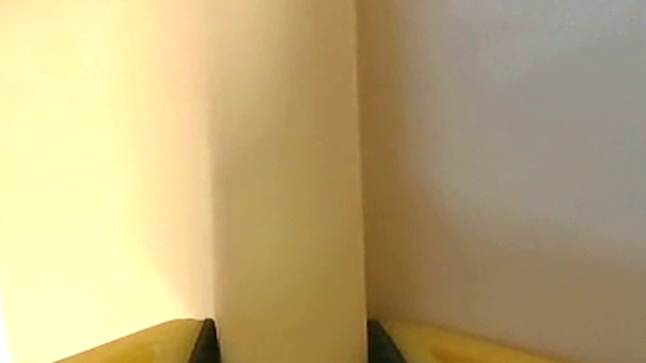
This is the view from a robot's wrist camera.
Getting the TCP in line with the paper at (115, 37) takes twenty-seven millimetres left and thirty-one millimetres up.
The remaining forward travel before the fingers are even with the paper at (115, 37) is thirty-one millimetres.
